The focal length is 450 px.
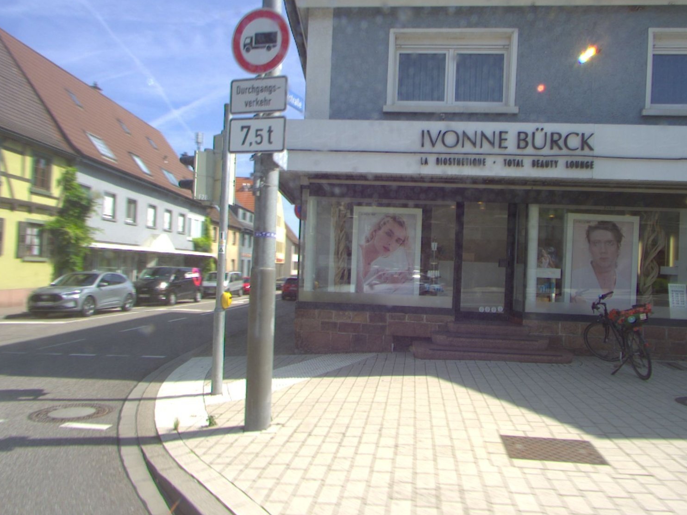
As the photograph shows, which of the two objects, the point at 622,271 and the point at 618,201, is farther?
the point at 622,271

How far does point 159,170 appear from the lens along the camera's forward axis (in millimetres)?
29239

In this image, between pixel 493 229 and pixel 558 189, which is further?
pixel 493 229

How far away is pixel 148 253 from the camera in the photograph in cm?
2918

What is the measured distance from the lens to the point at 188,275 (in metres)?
24.3

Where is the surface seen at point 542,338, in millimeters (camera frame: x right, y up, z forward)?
(3446, -1355, 7615)

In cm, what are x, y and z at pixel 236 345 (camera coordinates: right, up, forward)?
(-221, -178, 968)

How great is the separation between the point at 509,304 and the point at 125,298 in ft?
51.0

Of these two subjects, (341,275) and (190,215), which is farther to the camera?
(190,215)

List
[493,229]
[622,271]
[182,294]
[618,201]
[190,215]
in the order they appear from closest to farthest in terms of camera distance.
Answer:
[618,201]
[622,271]
[493,229]
[182,294]
[190,215]

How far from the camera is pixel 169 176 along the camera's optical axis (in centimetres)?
3018

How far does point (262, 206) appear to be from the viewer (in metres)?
61.0

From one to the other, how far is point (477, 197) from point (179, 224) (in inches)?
1086

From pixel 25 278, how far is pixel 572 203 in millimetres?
20366

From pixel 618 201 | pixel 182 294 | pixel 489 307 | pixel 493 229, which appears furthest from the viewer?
pixel 182 294

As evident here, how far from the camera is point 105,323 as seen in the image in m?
14.3

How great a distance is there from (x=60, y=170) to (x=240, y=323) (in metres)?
11.6

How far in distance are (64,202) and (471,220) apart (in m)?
18.0

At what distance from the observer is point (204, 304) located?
2447 cm

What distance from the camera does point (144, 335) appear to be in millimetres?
11866

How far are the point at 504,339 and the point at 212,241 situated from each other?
1296 inches

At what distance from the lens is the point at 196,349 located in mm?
9666

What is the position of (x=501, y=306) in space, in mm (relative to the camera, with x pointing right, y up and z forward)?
(3645, -1088, 10218)
